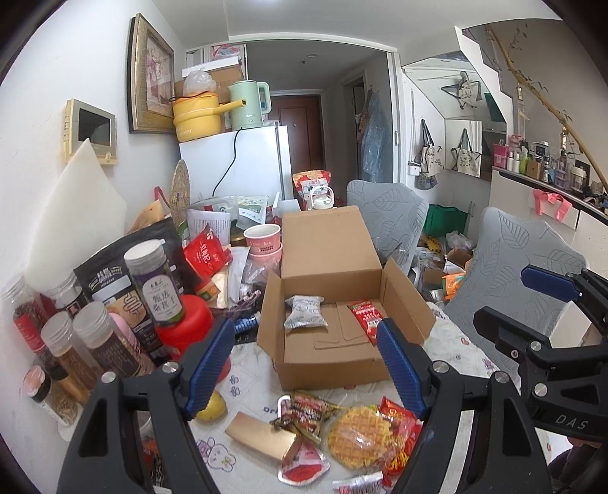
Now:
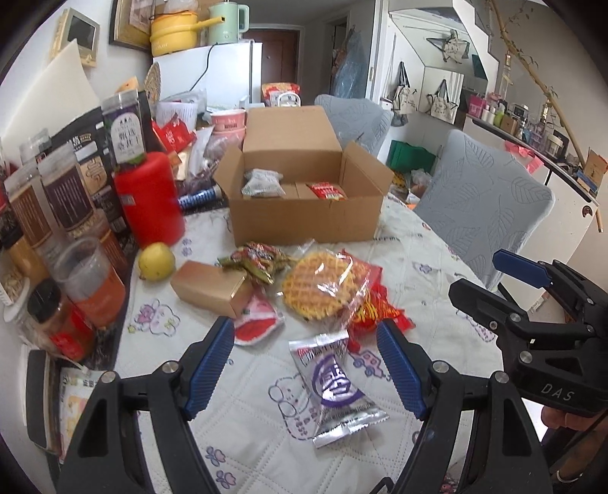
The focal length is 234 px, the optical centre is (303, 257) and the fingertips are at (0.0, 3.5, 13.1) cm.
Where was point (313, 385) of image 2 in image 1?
out of view
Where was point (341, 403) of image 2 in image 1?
out of view
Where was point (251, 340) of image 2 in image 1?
[300, 481]
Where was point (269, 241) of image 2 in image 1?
[314, 388]
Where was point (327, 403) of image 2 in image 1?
out of view
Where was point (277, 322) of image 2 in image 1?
[322, 469]
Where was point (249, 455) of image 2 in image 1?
out of view
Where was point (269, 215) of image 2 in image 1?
[313, 372]
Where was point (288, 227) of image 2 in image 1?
[332, 379]
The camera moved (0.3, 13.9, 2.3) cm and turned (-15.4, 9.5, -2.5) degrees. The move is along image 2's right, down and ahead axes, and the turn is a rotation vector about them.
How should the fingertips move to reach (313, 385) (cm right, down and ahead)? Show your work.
Match in image 1: out of view, so can't triangulate
Estimated depth ≈ 18.9 cm
Right of the camera ≈ 0.9 cm
Down from the camera ≈ 11.6 cm
Offset = (right, down, depth) − fingertips = (0.9, 11.6, 18.9) − (0.0, 3.5, 13.1) = (0.9, 8.1, 5.8) cm
Between the fingers? no
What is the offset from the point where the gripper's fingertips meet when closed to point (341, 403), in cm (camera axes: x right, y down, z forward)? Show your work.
Match in image 1: out of view, so can't triangulate
Estimated depth ≈ 16.5 cm
Right of the camera ≈ 3.2 cm
Down from the camera ≈ 12.2 cm
Offset = (right, down, depth) − fingertips = (3.2, 12.2, 16.5) − (0.0, 3.5, 13.1) = (3.2, 8.7, 3.4) cm
Between the fingers? no
